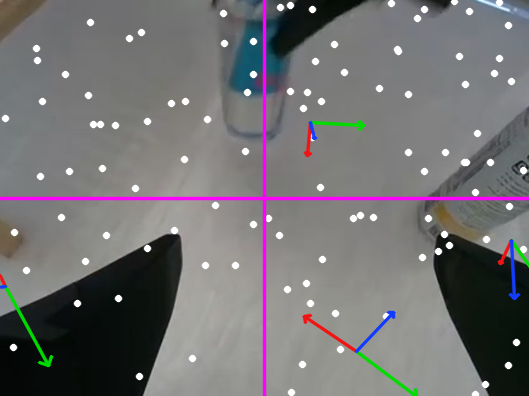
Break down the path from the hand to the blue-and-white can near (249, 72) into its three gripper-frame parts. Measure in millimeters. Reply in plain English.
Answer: 22mm to the left, 36mm up and 161mm forward in the gripper frame.
